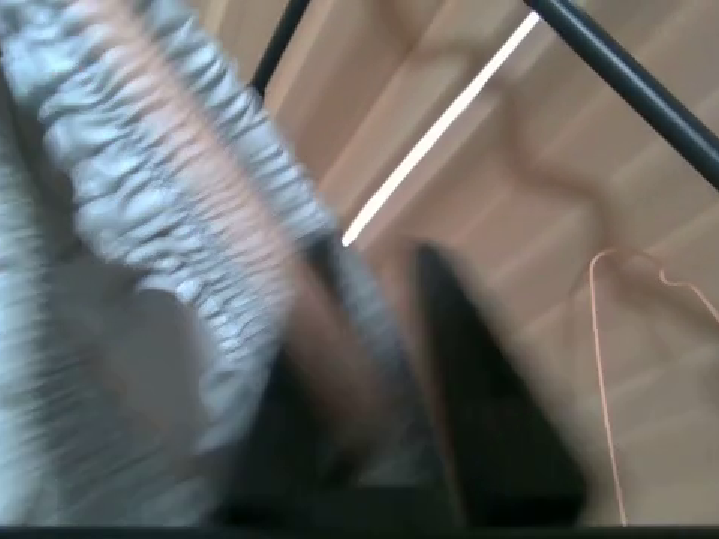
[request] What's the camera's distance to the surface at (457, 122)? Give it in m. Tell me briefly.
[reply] It's 0.569 meters away.
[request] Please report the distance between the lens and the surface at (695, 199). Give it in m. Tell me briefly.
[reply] 0.478 meters or so.
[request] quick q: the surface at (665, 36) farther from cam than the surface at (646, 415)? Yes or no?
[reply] No
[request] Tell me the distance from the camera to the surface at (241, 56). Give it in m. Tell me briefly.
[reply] Somewhere near 0.696 meters.
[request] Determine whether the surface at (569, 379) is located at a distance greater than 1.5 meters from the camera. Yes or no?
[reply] No
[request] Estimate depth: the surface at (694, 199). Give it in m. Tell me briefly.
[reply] 0.479 meters or so.
